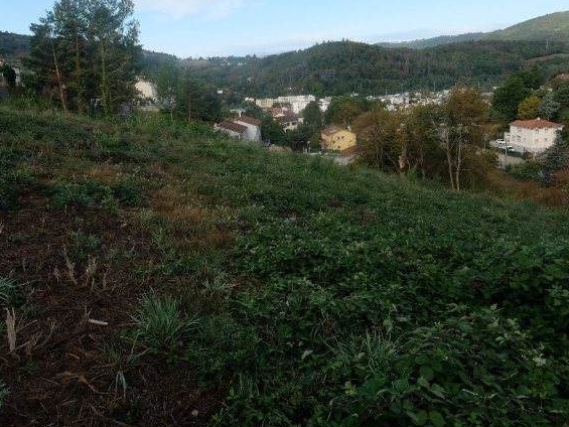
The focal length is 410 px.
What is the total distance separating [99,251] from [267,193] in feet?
11.5

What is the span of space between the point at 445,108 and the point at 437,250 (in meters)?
18.0

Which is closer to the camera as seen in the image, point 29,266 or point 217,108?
point 29,266

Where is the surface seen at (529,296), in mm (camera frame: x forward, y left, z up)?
(3484, -1955, -635)

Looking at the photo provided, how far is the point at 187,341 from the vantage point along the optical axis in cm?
289

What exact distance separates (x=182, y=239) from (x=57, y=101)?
2220cm

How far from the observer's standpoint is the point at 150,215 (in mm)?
4892

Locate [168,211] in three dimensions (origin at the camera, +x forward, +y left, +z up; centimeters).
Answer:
(542, 154, 5)

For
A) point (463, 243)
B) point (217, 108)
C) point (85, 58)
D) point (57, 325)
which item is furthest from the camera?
point (217, 108)

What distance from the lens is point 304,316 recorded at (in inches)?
128

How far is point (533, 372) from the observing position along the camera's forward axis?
2.46 meters

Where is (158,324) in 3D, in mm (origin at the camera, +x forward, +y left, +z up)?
(2850, 851, -724)

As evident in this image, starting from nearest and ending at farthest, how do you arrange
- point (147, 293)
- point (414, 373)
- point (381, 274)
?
point (414, 373), point (147, 293), point (381, 274)

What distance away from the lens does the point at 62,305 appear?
3072 millimetres

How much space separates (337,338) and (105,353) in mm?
1523

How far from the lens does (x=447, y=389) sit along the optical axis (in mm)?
2195

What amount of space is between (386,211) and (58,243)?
522cm

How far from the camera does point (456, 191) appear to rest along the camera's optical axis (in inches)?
517

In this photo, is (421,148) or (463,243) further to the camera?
(421,148)

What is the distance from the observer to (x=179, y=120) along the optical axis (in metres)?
17.6

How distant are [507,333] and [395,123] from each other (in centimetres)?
2176

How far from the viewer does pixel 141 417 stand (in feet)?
7.64

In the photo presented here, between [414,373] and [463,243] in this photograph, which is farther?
[463,243]
